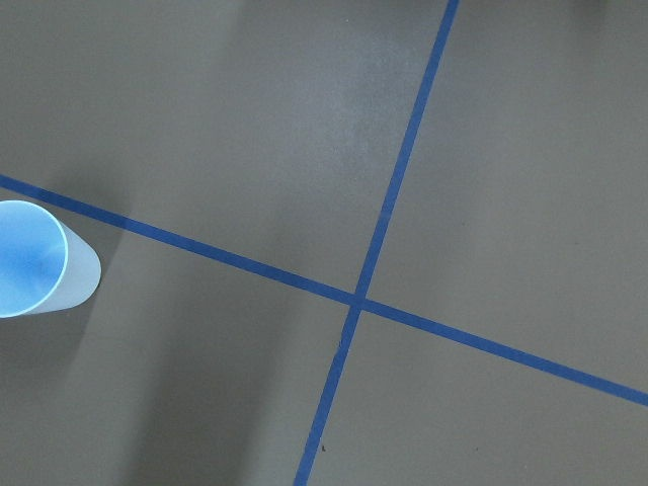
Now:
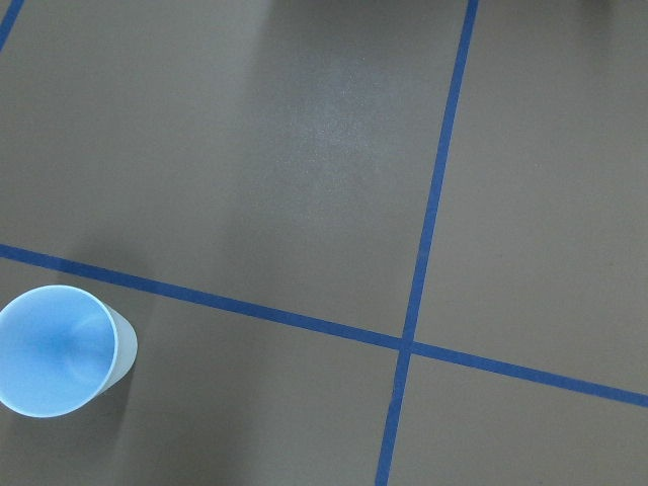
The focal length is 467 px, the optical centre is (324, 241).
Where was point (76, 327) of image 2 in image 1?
[47, 251]
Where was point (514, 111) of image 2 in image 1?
[495, 83]
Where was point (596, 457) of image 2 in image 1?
[537, 429]
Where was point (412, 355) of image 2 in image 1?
[362, 312]
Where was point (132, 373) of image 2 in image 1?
[94, 298]
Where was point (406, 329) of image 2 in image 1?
[359, 286]
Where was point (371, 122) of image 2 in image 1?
[348, 83]
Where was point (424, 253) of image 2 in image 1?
[386, 215]
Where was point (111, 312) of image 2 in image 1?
[69, 234]
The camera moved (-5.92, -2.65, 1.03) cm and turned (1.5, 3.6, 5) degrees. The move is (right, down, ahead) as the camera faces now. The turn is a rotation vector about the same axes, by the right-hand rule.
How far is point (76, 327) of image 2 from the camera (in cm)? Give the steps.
Same point in image 1: (47, 251)
Lens distortion: small
Corrected for the turn = (47, 251) rotated by (-1.5, -3.6, -5) degrees = (8, 290)
Parallax in x = 8 − 76 = -68 px
Pixels from centre = 8 − 324 = -316 px
Depth = (focal length × move right − pixels from centre × move ahead) ÷ parallax = (467 × (-5.92) − (-316) × 1.03) ÷ (-68) = (-2764.64 − (-325.48)) ÷ (-68) = -2439.16 ÷ (-68) = 35.9 cm
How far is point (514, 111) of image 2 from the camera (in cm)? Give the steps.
Same point in image 1: (495, 83)
Lens distortion: small
Corrected for the turn = (495, 83) rotated by (-1.5, -3.6, -5) degrees = (448, 87)
Parallax in x = 448 − 514 = -66 px
Pixels from centre = 448 − 324 = 124 px
Depth = (focal length × move right − pixels from centre × move ahead) ÷ parallax = (467 × (-5.92) − 124 × 1.03) ÷ (-66) = (-2764.64 − 127.72) ÷ (-66) = -2892.36 ÷ (-66) = 43.8 cm
